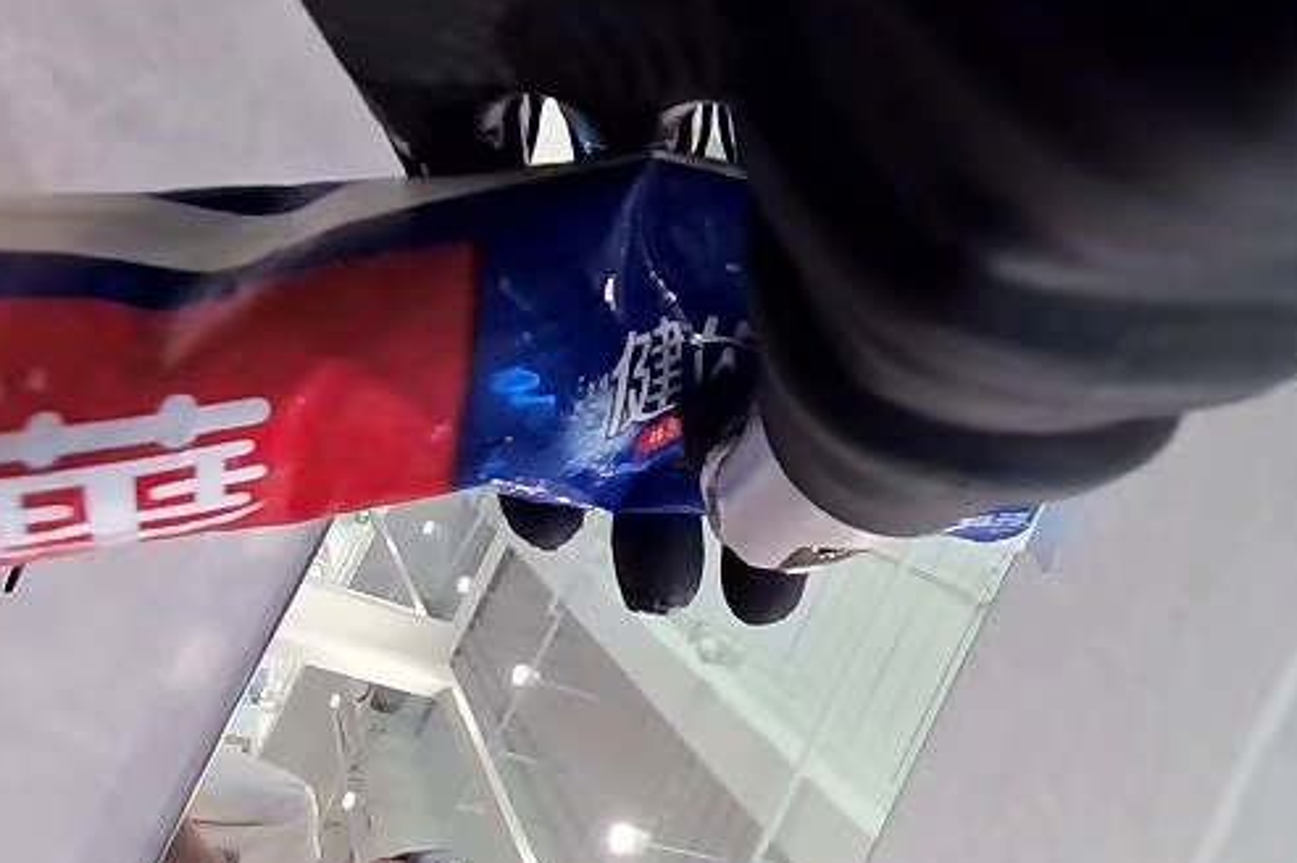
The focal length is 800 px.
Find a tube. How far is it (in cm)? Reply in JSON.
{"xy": [201, 406], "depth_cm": 7.7}
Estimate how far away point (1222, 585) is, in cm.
93.4
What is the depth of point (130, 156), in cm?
39.8
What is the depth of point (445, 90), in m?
0.085
